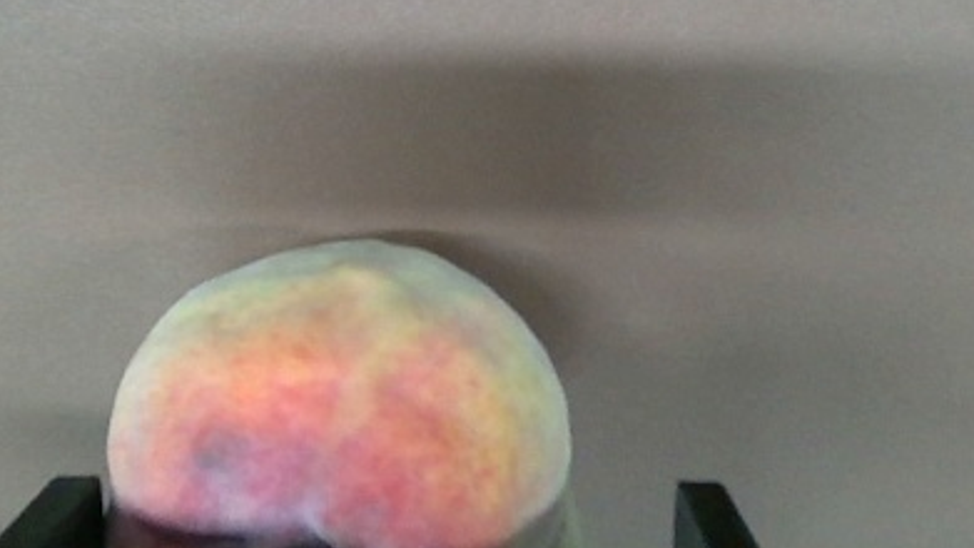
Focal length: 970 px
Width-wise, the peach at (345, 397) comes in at 47 millimetres.
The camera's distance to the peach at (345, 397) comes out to 138 millimetres.
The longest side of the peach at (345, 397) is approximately 69 millimetres.
